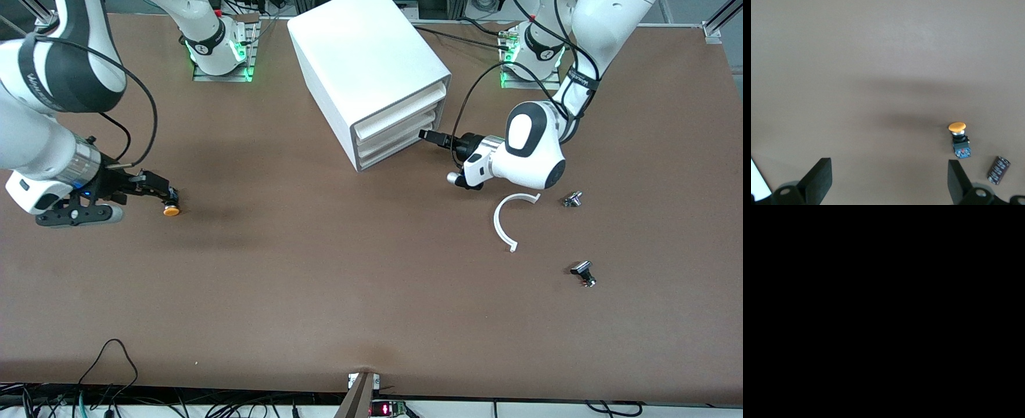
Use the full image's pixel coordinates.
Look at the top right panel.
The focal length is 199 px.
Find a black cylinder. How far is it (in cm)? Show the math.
Location: (1000, 170)
Endpoints: (990, 182), (1004, 158)
Size in the image = √((1004 − 990)² + (182 − 158)²) = 28 px
Physical size ≈ 6.7 cm
Distance = focal length × physical size ÷ size in the image = 199 × 6.7 ÷ 28 = 47.6 cm
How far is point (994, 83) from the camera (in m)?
0.452
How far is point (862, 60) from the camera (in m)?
0.464
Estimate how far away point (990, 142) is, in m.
0.477
